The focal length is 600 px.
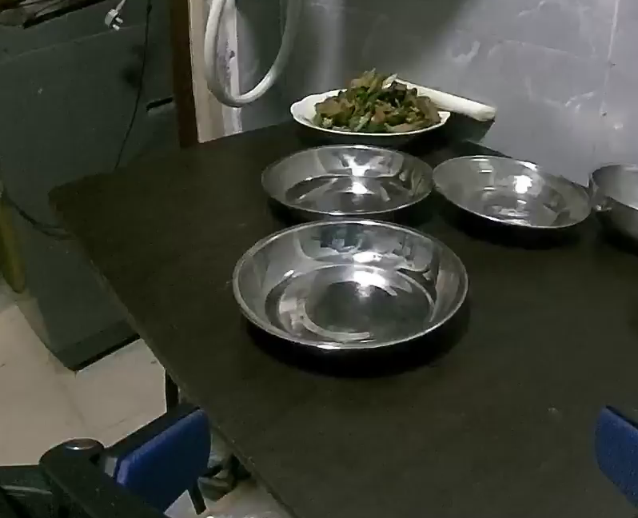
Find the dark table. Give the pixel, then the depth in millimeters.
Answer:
[476, 435], 329 millimeters

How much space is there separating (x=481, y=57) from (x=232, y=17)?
0.46 metres

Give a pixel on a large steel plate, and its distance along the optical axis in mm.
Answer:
(350, 284), 452 mm

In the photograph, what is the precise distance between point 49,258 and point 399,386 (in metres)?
1.18

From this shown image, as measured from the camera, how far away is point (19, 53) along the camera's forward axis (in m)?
1.06

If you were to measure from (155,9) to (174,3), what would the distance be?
224mm

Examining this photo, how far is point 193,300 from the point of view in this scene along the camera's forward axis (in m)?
0.46

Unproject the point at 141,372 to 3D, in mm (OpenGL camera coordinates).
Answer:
(-466, -290, -1495)

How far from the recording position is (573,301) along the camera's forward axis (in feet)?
1.43

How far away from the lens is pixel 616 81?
55.1cm

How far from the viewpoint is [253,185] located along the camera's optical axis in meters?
0.63

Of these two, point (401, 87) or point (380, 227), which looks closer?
point (380, 227)

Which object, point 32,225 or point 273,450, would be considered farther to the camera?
point 32,225

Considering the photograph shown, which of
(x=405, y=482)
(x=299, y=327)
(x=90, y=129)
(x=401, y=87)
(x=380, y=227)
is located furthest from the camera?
(x=90, y=129)

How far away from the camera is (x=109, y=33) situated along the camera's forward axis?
1.16 meters

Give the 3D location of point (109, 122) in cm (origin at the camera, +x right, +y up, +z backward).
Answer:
(-47.4, 29.9, -125.7)

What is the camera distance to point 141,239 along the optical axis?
21.17 inches

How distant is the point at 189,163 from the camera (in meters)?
0.68

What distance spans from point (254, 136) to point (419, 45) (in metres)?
0.25
